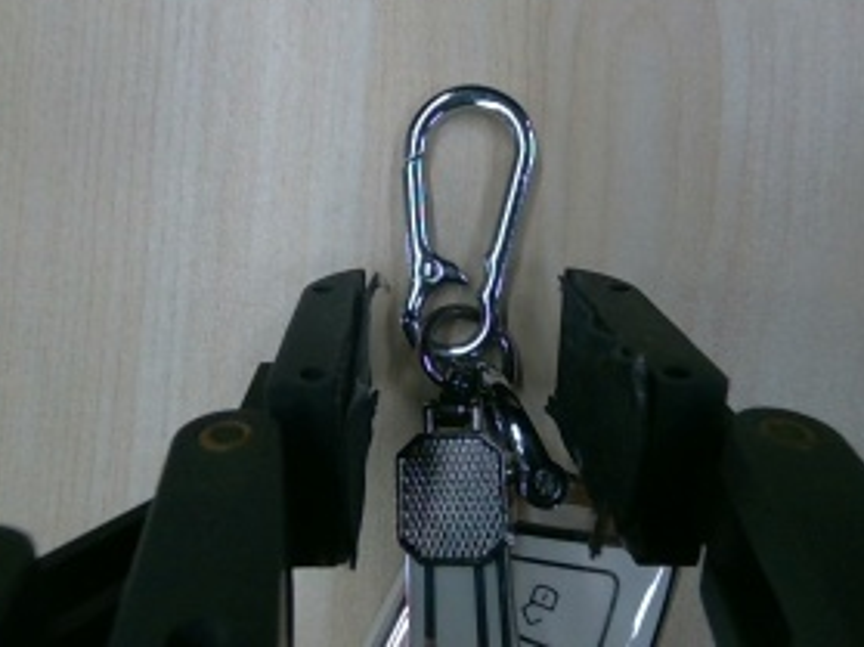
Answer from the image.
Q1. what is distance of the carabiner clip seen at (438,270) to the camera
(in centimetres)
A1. 9.8 cm

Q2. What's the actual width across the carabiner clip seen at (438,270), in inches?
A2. 0.7 in

